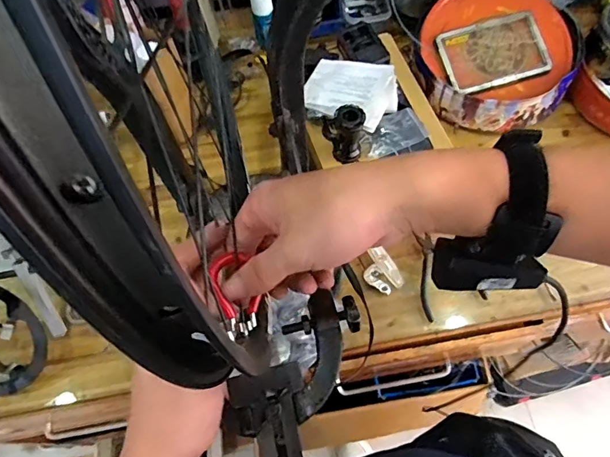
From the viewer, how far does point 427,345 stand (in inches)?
26.83

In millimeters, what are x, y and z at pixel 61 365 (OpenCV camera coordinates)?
(-363, 208, 700)

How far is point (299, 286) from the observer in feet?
0.996

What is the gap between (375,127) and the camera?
2.454 feet

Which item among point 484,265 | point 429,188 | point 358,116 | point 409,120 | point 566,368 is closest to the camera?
point 429,188

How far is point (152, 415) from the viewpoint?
0.251 meters

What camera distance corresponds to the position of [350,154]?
0.750 meters

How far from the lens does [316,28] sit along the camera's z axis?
958 mm

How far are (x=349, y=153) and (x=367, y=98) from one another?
0.295 feet

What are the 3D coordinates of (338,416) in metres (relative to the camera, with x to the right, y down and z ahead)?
(0.073, 0.398, 0.931)

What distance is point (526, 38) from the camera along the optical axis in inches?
32.20

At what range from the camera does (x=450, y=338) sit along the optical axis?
0.674m

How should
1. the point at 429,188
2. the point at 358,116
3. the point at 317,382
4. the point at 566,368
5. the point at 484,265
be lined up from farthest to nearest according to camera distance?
1. the point at 566,368
2. the point at 358,116
3. the point at 317,382
4. the point at 484,265
5. the point at 429,188

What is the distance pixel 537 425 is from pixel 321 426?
0.825 meters

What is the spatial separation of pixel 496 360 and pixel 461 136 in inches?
21.15

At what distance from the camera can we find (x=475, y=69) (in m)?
0.830

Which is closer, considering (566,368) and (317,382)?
(317,382)

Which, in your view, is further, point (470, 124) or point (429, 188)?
point (470, 124)

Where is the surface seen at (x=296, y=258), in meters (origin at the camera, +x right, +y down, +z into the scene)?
(-0.004, 0.017, 0.259)

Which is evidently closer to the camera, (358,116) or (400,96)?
(358,116)

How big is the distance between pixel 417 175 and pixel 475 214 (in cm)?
4.0

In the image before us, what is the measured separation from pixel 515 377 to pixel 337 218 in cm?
99.2

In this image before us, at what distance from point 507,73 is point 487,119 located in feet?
0.308
